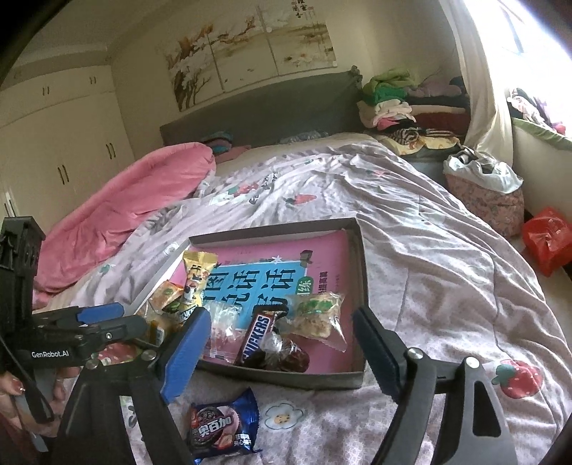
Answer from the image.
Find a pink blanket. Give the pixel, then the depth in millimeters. 118,211, 613 mm
